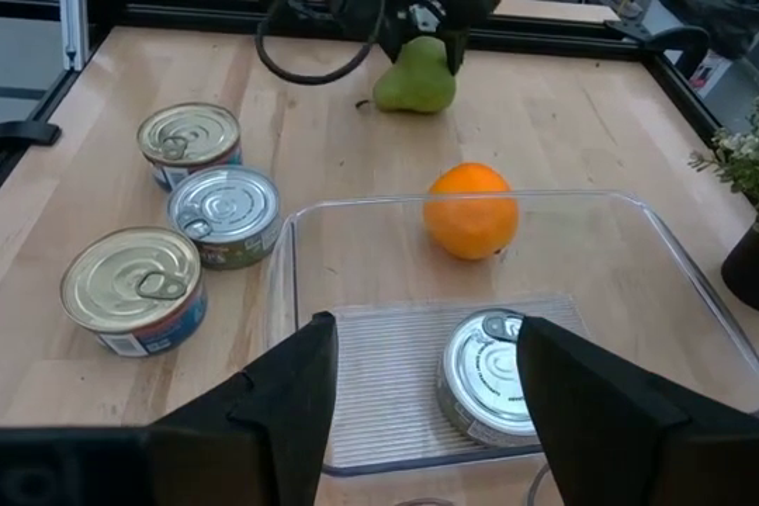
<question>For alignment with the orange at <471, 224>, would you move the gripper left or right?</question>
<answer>Relative to the gripper, the orange at <471, 224> is on the right.</answer>
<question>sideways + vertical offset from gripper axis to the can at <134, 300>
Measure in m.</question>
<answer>In the end effector's frame, pointing the fingers straight at the can at <134, 300> calls for a shift of 0.166 m left and 0.070 m down.</answer>
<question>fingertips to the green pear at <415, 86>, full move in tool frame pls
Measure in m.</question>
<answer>In gripper coordinates, the offset from the fingertips to the green pear at <415, 86> is 0.023 m right, 0.055 m up and 0.404 m forward.</answer>
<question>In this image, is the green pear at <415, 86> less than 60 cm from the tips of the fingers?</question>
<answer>Yes.</answer>
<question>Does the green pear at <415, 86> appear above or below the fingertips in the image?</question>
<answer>The green pear at <415, 86> appears above the fingertips in the image.</answer>
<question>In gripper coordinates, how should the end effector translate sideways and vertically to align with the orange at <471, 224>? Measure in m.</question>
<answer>Aligning the claw with the orange at <471, 224> in gripper coordinates takes 0.056 m right and 0.042 m down.</answer>
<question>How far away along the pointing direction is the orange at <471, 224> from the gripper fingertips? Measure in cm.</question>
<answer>Only counting the approach direction, the orange at <471, 224> is forward of the fingertip plane by 23.3 cm.</answer>
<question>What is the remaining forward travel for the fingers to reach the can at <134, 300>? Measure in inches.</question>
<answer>Counting only the direction the gripper points, the can at <134, 300> is ahead of the jaw tips by 6.3 in.</answer>
